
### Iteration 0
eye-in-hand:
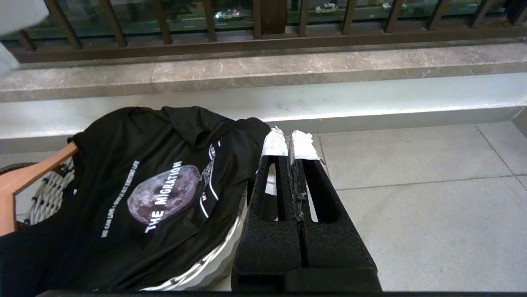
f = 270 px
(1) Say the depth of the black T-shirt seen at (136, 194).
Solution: around 44.8 centimeters
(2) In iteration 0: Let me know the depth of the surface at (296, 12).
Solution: around 73.4 centimeters

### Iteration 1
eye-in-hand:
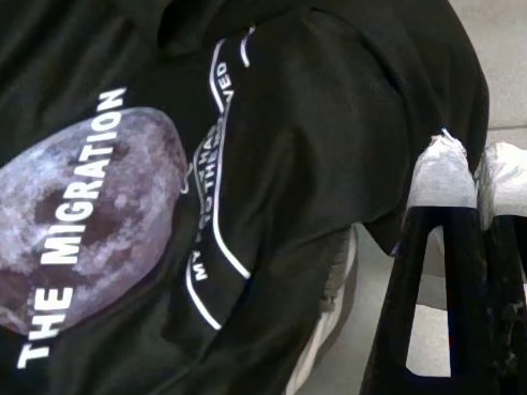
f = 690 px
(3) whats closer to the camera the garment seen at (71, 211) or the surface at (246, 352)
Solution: the surface at (246, 352)

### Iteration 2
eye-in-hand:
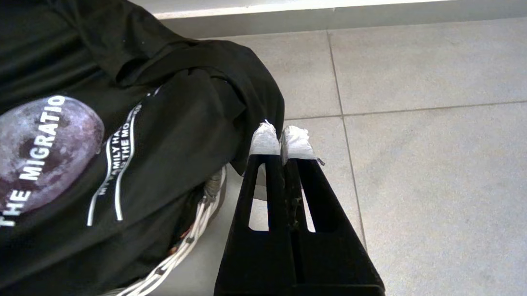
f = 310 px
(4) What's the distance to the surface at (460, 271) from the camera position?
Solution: around 60.2 centimeters

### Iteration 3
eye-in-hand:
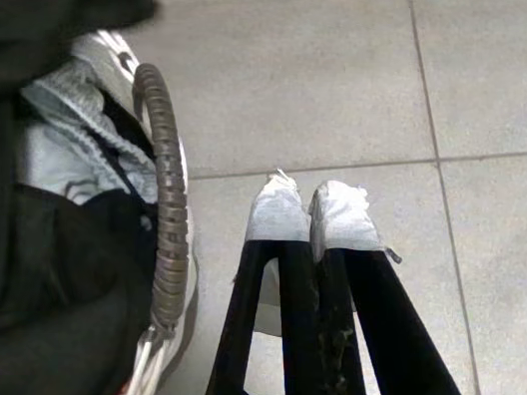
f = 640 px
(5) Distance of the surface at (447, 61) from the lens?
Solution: around 74.1 centimeters
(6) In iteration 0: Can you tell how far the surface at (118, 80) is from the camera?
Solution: around 71.7 centimeters
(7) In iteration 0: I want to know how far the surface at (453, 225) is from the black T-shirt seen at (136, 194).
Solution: around 79.3 centimeters
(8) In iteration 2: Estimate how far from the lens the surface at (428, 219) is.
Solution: around 63.2 centimeters
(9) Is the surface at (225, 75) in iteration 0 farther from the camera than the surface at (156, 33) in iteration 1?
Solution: yes
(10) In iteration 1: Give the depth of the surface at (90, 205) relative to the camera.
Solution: around 37.0 centimeters
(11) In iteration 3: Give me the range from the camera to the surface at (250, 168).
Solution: around 69.7 centimeters
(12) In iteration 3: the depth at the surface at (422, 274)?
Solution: around 65.5 centimeters
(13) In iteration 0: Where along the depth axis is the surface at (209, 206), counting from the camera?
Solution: around 38.0 centimeters
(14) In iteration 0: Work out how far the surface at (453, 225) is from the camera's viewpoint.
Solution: around 72.0 centimeters
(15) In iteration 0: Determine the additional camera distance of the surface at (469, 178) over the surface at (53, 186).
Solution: around 33.0 centimeters
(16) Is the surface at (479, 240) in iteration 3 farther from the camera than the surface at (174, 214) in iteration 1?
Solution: yes
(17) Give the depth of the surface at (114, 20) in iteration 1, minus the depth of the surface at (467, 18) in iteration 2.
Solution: -35.9 centimeters
